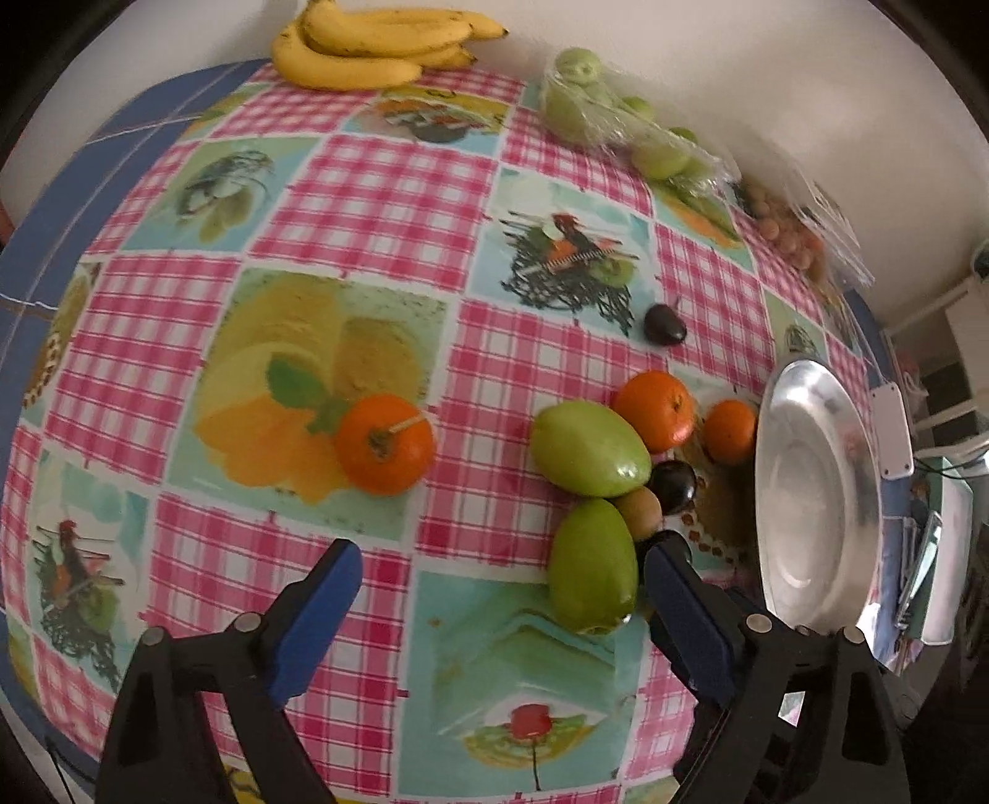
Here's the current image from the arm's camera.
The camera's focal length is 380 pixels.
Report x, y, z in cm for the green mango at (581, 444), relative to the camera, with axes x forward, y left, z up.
14.5, -3.1, -0.4

